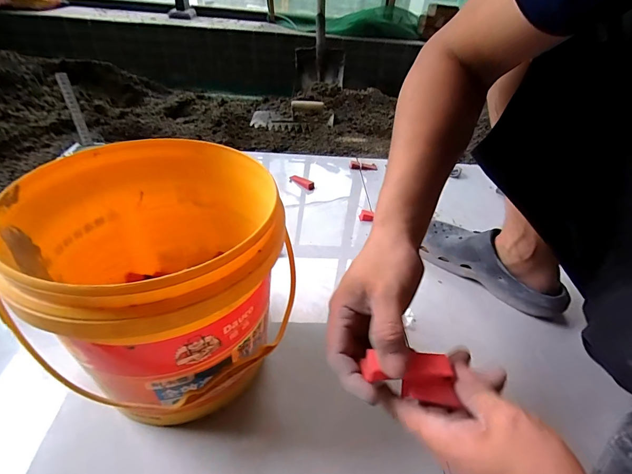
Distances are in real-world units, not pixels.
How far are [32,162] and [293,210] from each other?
1691 mm

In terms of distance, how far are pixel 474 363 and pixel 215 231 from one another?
432 mm

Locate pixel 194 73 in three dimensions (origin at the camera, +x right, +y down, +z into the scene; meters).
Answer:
(-0.547, -0.733, 1.528)

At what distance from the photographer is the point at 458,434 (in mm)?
232

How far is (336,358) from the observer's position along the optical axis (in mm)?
270

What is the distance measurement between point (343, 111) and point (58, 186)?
40.55 inches

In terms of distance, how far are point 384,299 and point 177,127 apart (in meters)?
1.014

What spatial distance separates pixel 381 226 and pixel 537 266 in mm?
364

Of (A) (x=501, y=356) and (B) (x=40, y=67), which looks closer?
(A) (x=501, y=356)

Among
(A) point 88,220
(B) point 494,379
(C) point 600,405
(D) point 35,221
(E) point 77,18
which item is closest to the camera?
(B) point 494,379

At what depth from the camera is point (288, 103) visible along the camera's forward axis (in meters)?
1.231

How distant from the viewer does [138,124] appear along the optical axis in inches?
41.14

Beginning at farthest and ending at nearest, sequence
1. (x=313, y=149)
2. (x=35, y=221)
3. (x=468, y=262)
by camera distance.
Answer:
(x=313, y=149) > (x=468, y=262) > (x=35, y=221)

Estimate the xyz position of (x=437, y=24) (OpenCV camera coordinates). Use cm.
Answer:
(58.8, -102.5, 164.0)

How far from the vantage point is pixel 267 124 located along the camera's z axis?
1.167 meters

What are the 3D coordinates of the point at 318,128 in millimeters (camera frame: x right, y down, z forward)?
(9, -364, 1144)

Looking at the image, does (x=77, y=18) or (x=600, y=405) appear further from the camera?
(x=77, y=18)

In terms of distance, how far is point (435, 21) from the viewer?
164.1cm

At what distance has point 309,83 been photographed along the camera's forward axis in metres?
1.513

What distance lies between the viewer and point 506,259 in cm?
54.2

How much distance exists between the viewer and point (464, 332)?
55.1cm

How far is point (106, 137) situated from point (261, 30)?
3.221 ft

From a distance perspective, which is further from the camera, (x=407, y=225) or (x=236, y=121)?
(x=236, y=121)
